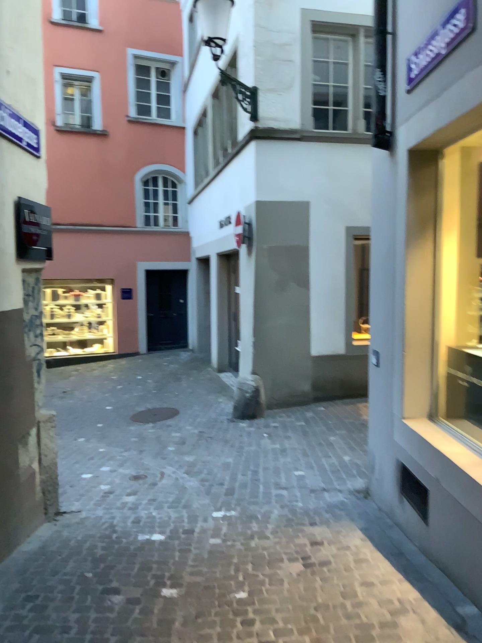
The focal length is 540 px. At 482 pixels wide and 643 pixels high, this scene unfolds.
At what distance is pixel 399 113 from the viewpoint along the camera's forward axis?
11.0 feet

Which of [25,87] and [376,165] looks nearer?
[25,87]

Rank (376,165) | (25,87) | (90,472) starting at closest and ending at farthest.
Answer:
(25,87)
(376,165)
(90,472)

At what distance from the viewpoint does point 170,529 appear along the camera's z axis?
3.66 meters

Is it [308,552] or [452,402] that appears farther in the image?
[452,402]

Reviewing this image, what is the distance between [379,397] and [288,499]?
109cm

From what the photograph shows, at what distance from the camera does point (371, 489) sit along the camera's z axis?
13.5ft

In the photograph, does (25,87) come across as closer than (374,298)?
Yes

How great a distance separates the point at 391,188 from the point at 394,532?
2.22 meters

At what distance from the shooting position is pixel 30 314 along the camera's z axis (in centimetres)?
384

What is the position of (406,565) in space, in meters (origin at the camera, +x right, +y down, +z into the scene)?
(0.91, 1.36, 2.92)

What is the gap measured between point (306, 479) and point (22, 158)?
336cm

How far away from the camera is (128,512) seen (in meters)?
4.03

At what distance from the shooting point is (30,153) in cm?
362

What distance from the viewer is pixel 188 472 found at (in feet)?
16.3

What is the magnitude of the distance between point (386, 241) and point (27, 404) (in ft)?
8.76

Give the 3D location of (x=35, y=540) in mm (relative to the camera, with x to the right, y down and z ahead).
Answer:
(-1307, 1439, 3430)

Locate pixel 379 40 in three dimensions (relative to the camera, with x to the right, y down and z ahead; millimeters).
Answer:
(940, -1851, 3631)

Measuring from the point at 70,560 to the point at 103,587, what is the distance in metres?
0.44

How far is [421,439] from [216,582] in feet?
4.59

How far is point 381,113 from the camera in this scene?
3645 mm

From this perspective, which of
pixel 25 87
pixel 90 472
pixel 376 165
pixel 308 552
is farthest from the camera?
pixel 90 472

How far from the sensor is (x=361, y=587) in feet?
8.83
